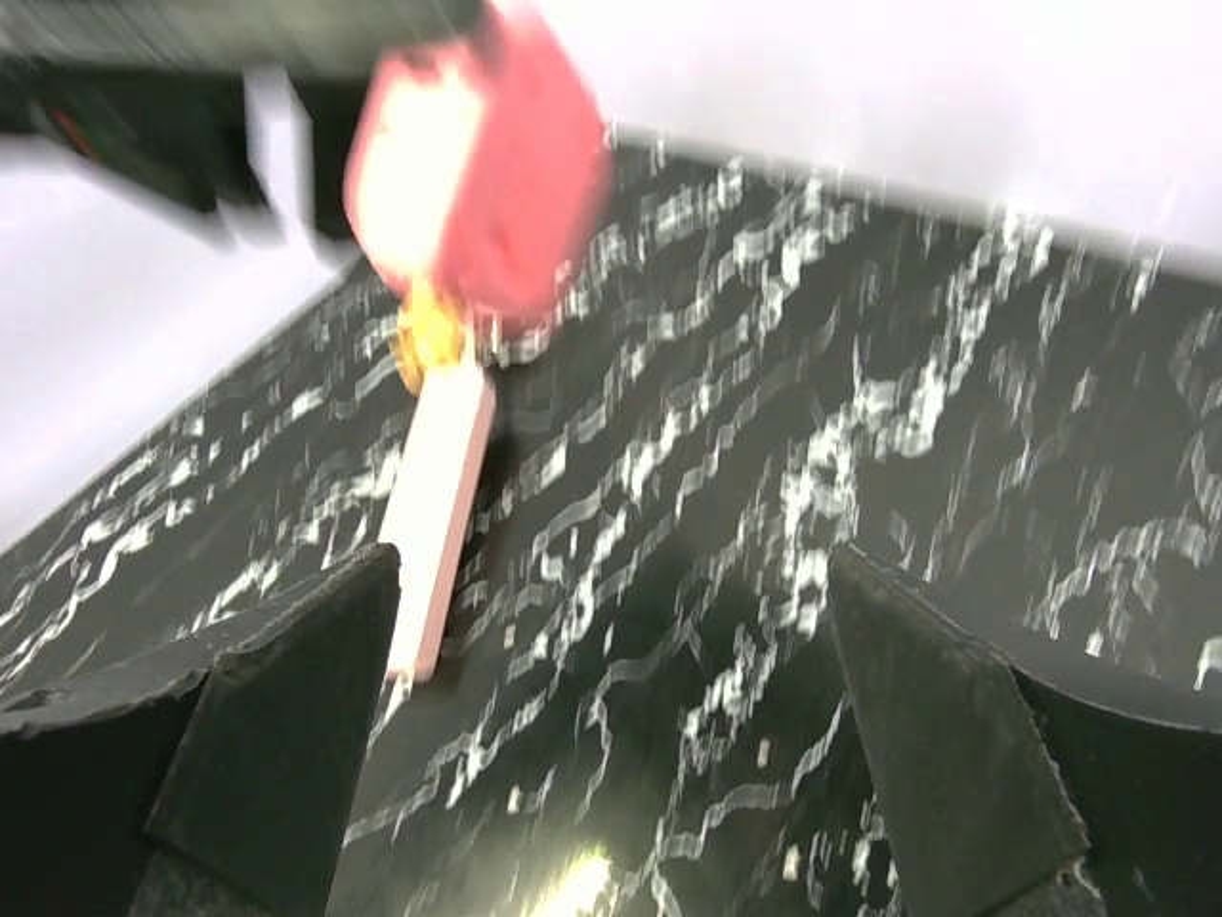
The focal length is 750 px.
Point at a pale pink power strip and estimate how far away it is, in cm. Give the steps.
Location: (426, 516)
Opposite edges: (387, 509), (465, 527)
Size in pixels = √((465 − 387)² + (527 − 509)²) = 80 px
Real size ≈ 5.0 cm
Depth = focal length × real size ÷ size in pixels = 750 × 5.0 ÷ 80 = 46.9 cm
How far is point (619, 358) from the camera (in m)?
0.550
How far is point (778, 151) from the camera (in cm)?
62.9
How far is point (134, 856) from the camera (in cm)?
6.9
